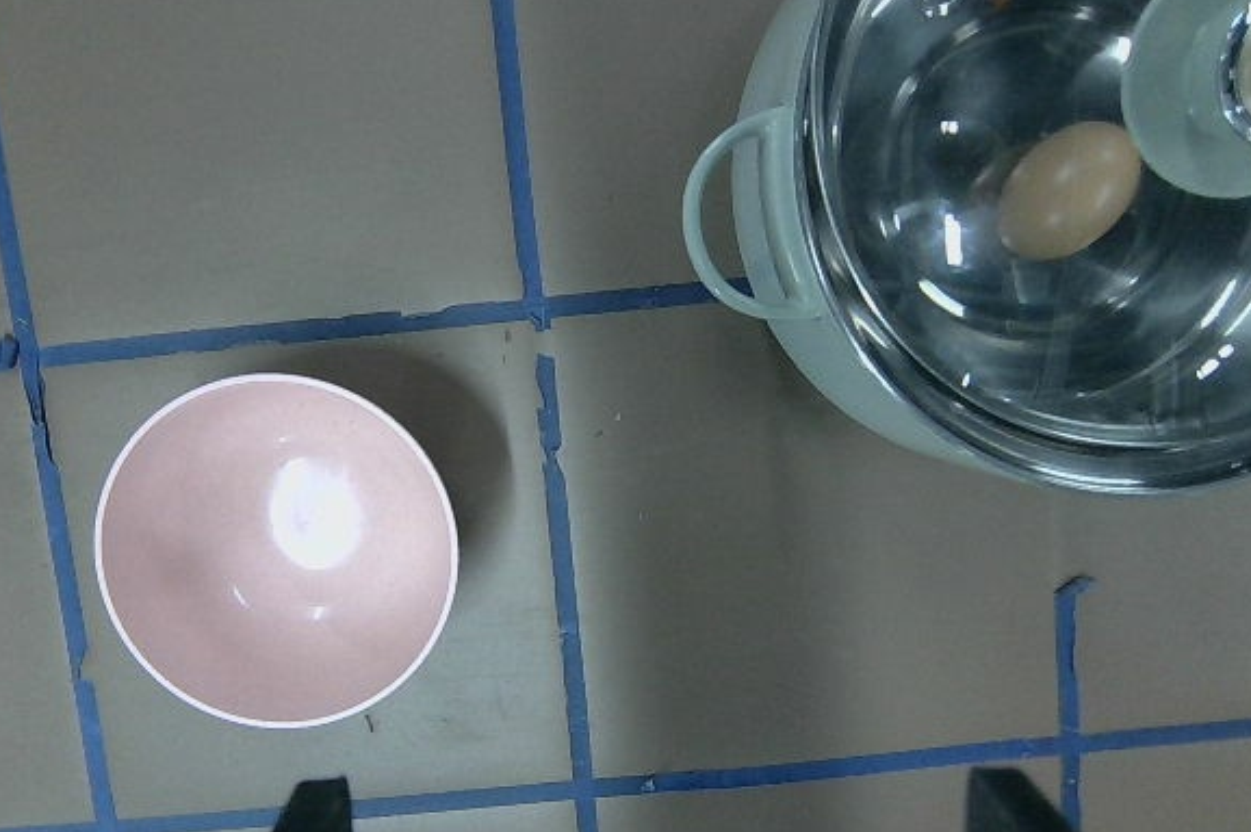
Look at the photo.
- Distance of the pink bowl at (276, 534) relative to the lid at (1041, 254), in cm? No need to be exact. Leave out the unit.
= 35
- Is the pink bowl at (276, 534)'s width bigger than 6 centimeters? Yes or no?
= yes
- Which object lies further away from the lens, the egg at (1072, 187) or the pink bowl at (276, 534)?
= pink bowl
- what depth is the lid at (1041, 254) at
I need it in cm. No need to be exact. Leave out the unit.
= 41
